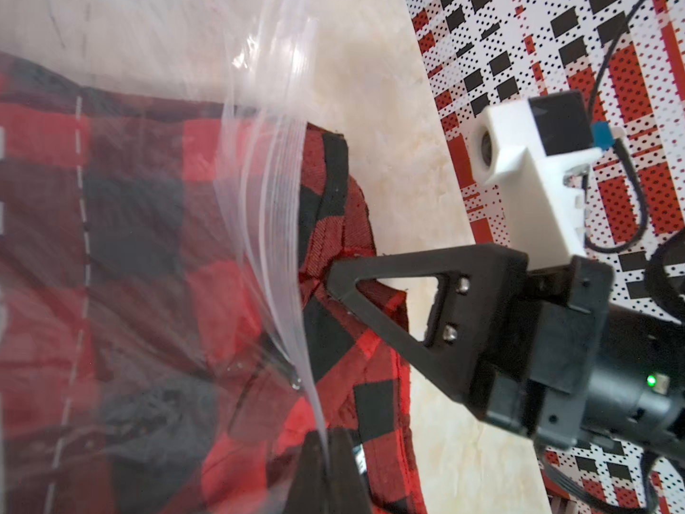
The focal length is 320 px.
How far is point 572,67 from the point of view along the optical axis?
0.378 meters

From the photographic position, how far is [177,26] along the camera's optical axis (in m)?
0.175

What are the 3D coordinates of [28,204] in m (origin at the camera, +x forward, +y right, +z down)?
(0.103, -0.108, -0.017)

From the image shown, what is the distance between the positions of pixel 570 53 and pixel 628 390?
383 millimetres

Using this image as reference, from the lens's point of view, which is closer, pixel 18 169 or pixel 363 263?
pixel 18 169

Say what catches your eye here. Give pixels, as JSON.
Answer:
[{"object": "clear vacuum bag", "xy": [158, 231]}]

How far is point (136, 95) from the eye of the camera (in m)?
0.147

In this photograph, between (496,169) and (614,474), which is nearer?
(496,169)

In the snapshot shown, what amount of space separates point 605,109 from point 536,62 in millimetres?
92

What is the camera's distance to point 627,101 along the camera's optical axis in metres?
0.357

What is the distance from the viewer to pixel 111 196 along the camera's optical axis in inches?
4.78

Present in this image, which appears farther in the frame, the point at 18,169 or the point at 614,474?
the point at 614,474

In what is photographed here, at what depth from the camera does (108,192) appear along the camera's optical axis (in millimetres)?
121

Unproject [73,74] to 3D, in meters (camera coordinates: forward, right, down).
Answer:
(0.133, -0.117, -0.074)

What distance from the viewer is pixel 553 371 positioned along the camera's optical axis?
117 mm

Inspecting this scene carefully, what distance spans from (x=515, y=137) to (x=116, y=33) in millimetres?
200

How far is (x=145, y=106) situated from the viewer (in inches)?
5.81

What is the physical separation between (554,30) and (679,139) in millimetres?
166
